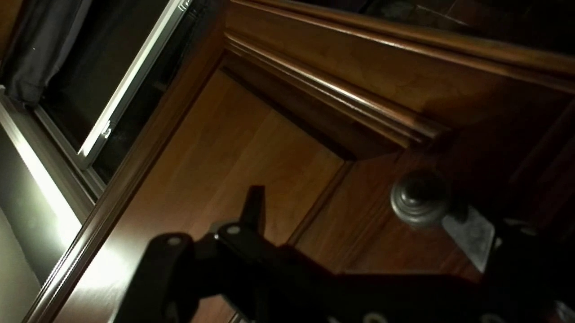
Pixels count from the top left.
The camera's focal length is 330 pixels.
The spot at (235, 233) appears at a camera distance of 0.11 metres.
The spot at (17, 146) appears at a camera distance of 1.35 metres.
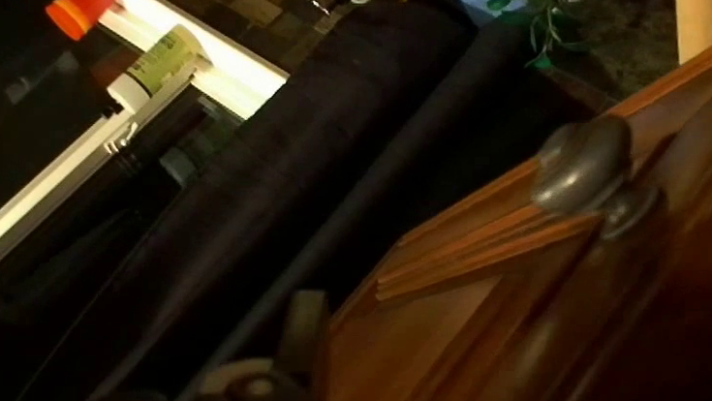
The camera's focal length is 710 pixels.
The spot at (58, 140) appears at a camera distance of 1.41 metres.
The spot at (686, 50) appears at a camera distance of 0.84 metres.
